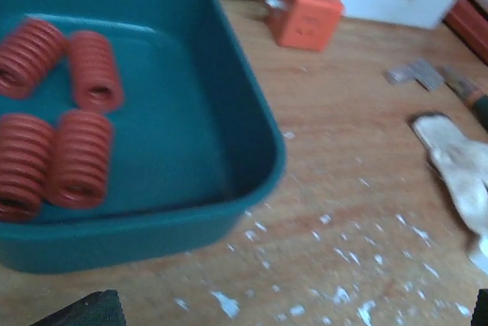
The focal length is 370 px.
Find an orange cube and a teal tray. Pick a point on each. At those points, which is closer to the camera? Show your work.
Orange cube: pixel (303, 24), depth ≈ 38.7 cm
Teal tray: pixel (199, 156), depth ≈ 26.2 cm
Comparison: 26.2 < 38.7
Closer: teal tray
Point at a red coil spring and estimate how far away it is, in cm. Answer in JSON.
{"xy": [28, 53], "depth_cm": 22.8}
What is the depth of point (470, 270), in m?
0.301
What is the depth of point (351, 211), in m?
0.291
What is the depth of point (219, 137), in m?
0.272
